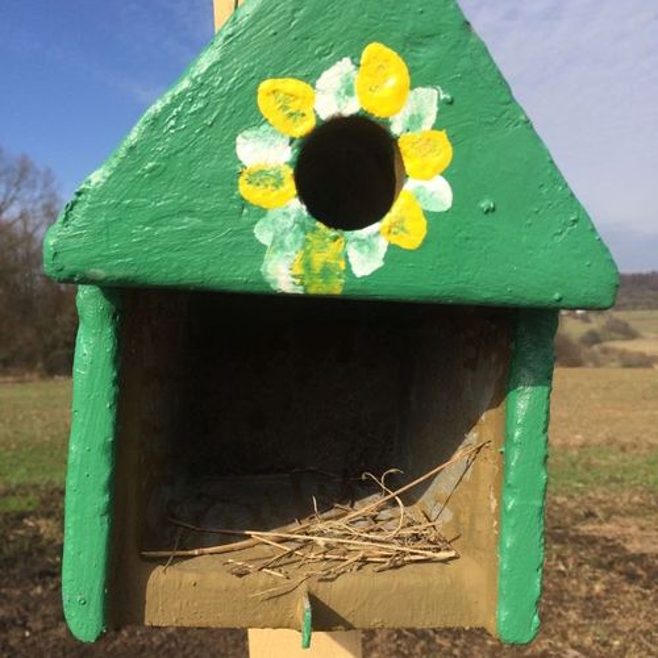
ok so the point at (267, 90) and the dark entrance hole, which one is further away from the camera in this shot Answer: dark entrance hole
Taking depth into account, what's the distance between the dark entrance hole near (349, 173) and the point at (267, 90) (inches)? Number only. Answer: 5.1
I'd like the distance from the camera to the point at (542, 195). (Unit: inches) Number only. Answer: 10.7
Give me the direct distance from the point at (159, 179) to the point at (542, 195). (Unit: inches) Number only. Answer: 3.5
